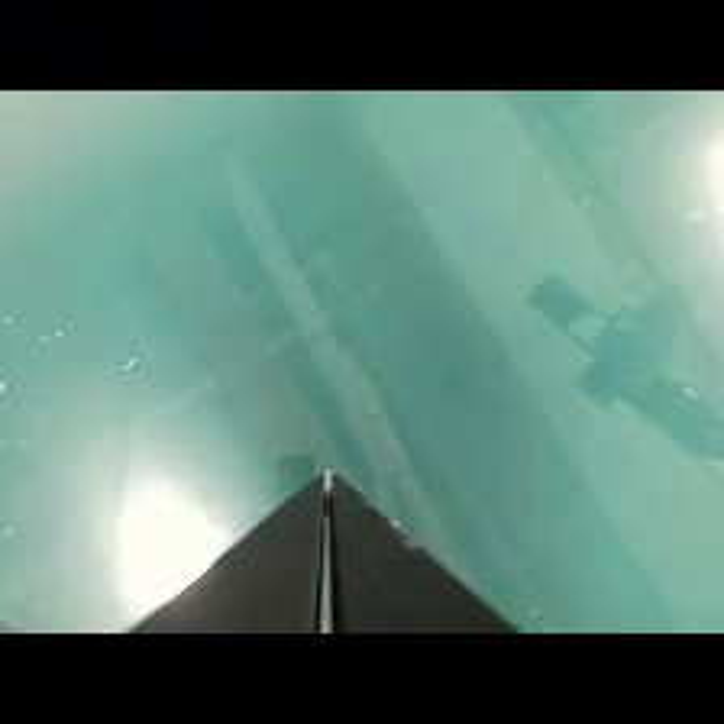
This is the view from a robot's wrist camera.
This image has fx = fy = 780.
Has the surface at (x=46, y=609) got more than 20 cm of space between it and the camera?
yes
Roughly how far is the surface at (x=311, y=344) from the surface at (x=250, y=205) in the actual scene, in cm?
approx. 9.3 cm
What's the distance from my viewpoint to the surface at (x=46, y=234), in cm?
approx. 45.8 cm
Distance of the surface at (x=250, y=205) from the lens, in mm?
approx. 464 mm
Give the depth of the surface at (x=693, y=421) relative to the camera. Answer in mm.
approx. 446 mm
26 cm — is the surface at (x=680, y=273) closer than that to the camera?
no
